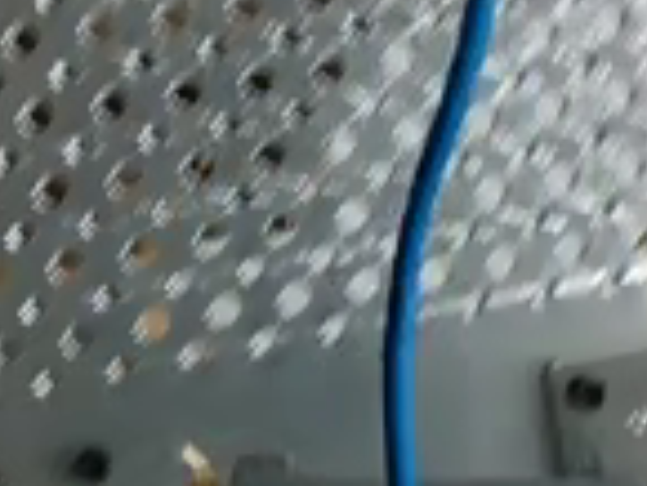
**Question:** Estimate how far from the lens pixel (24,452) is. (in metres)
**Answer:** ~0.374 meters.

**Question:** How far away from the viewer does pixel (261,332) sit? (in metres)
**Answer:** ~0.376 meters.

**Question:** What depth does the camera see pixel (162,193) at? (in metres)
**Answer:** ~0.375 meters.

